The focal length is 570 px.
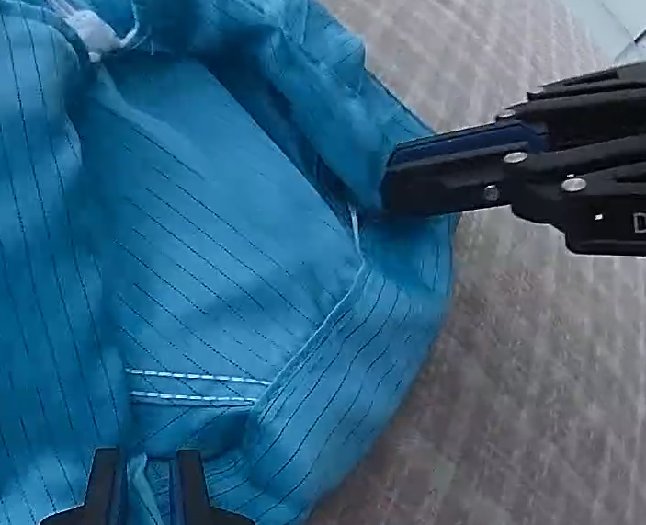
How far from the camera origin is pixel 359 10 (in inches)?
12.55

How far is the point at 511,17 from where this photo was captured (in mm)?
488

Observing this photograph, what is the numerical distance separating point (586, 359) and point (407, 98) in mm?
172

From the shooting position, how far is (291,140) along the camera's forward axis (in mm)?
187

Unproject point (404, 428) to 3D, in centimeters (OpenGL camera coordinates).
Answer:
(3.2, -5.9, -19.9)

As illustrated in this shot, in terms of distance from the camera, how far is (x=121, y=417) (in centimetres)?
11.7

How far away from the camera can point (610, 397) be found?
29.7 cm

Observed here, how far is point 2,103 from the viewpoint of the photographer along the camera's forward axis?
11.4cm

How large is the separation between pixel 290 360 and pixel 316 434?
0.062ft

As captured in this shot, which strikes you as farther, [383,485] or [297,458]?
[383,485]

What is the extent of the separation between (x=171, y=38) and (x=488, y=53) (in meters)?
0.30

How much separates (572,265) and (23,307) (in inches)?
12.19

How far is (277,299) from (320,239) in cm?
2.4

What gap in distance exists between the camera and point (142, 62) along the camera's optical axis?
0.16 meters

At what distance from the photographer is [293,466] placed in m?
0.13

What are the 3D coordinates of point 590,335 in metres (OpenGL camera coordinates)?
(0.161, -0.037, -0.307)

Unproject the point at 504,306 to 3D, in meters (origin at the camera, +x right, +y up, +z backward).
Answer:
(0.089, -0.019, -0.264)

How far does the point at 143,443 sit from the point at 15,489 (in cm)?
3.2

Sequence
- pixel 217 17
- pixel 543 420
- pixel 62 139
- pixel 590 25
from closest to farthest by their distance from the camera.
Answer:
pixel 62 139
pixel 217 17
pixel 543 420
pixel 590 25

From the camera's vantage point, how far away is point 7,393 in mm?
105

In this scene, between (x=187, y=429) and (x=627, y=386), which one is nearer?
(x=187, y=429)

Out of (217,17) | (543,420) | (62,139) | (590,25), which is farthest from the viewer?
(590,25)
